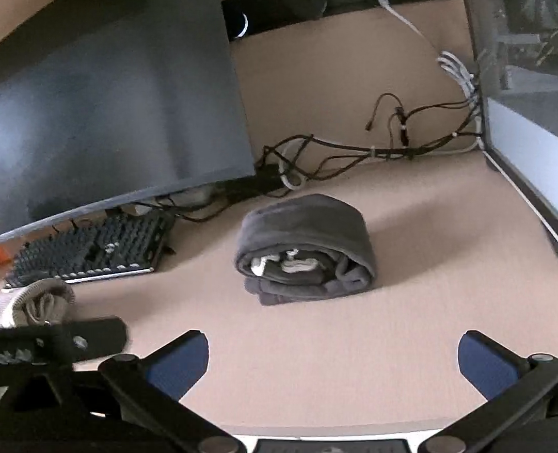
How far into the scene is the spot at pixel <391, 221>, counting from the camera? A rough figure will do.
517 mm.

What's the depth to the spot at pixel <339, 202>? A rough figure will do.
478 mm.

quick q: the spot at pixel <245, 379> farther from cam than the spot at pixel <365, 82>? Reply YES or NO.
NO.

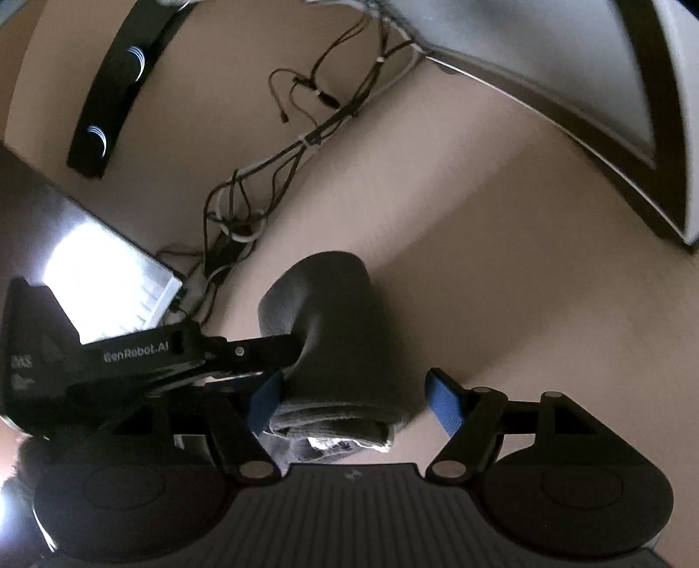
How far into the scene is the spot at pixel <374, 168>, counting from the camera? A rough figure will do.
310 mm.

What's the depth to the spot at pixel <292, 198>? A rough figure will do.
439 mm.

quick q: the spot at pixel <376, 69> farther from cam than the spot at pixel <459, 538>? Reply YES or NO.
YES.

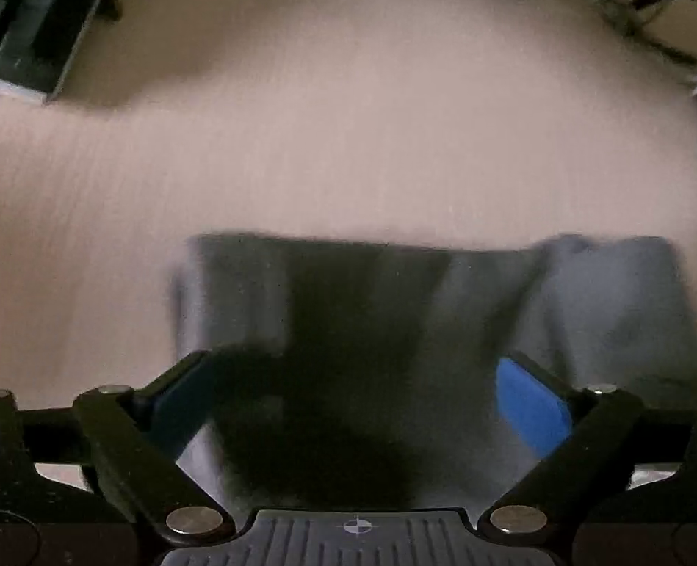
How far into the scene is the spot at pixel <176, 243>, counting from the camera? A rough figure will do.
199 mm.

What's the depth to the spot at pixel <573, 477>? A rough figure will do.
73 mm.

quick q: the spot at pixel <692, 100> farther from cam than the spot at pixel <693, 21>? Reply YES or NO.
YES.

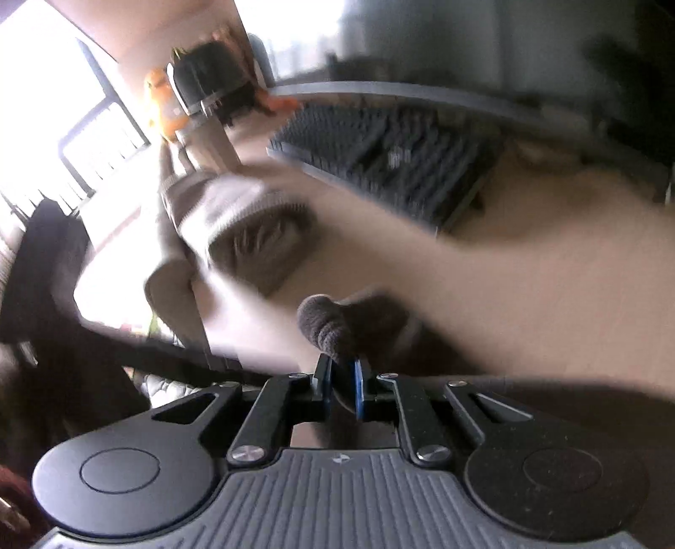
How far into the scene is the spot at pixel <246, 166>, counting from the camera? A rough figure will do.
595 mm.

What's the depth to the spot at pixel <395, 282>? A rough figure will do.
289 mm.

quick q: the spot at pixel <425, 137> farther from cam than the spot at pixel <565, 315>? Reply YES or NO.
YES.

